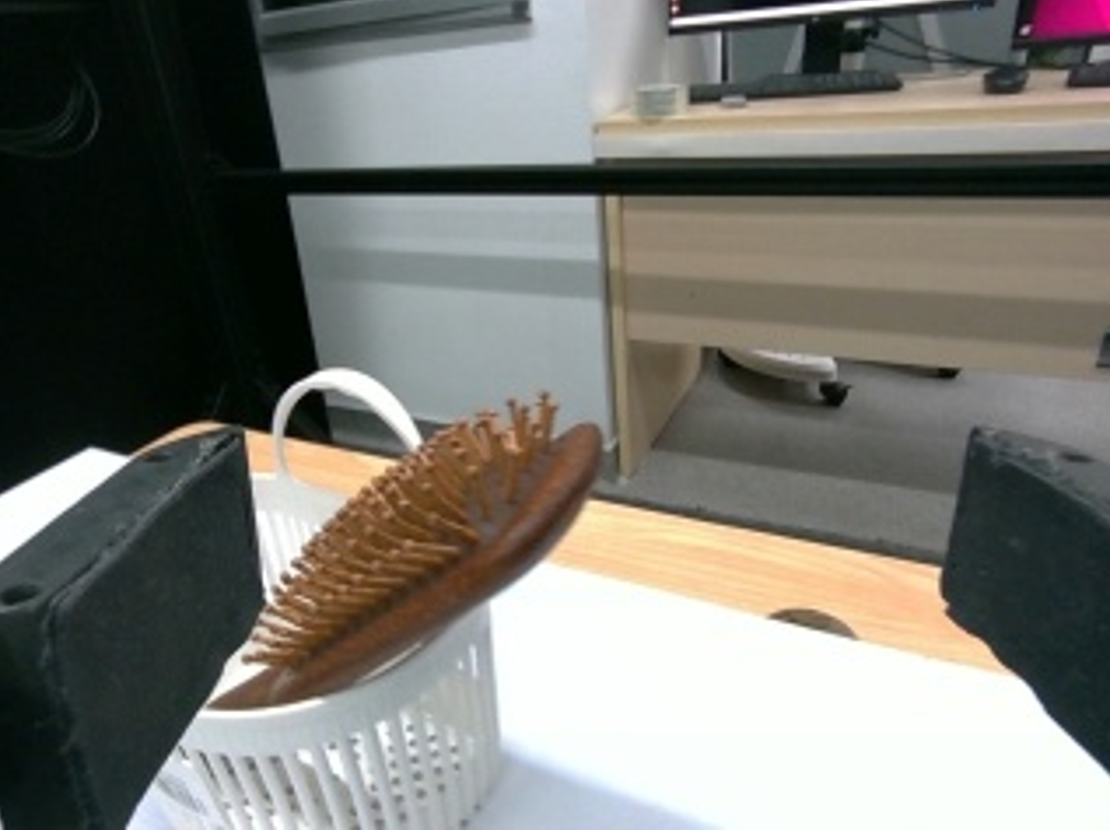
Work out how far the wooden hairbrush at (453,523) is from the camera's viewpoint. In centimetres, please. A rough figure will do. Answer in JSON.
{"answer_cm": 19}
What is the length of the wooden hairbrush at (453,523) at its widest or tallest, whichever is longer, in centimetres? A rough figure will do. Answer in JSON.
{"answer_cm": 13}
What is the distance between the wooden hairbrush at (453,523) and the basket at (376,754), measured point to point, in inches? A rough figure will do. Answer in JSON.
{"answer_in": 4}
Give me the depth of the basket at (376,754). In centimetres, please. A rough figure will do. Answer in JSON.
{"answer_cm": 24}
